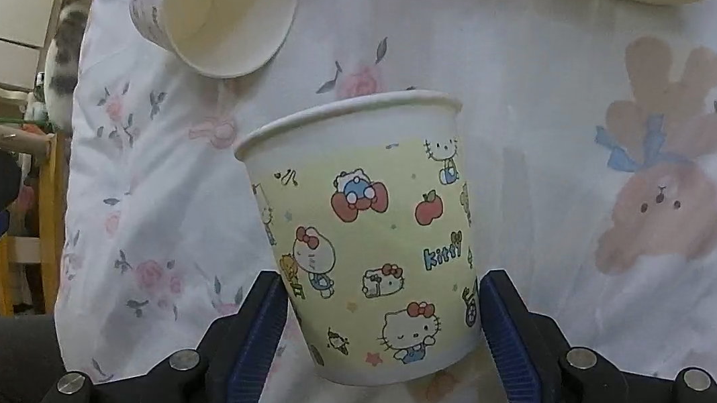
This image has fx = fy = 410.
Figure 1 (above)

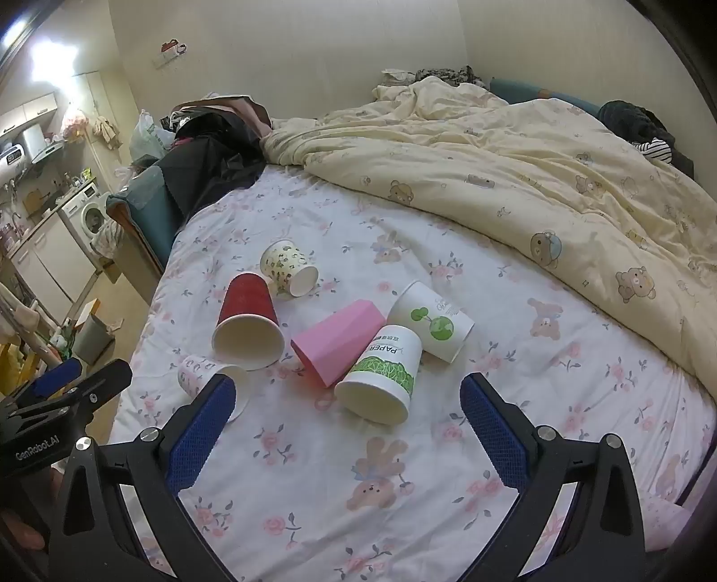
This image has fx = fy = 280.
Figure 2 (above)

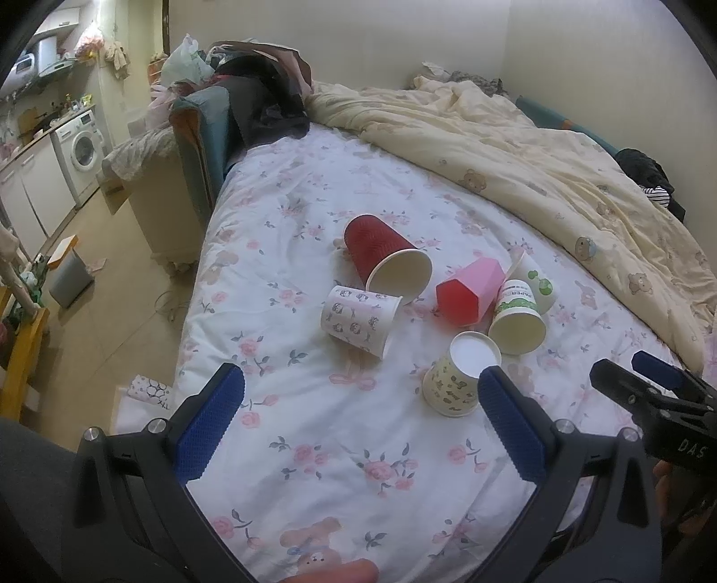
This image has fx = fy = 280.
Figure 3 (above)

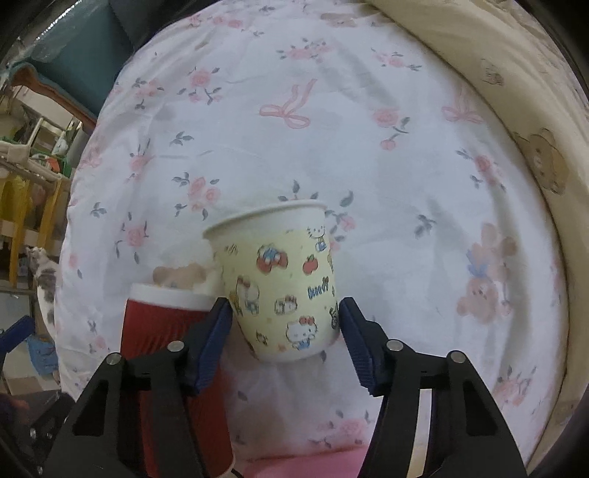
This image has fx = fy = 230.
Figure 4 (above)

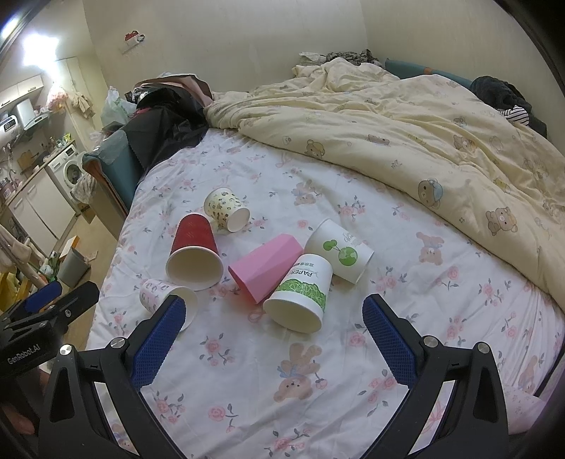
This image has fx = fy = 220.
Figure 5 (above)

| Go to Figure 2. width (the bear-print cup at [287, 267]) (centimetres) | 6 |
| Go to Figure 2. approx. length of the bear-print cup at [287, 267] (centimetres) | 9 |
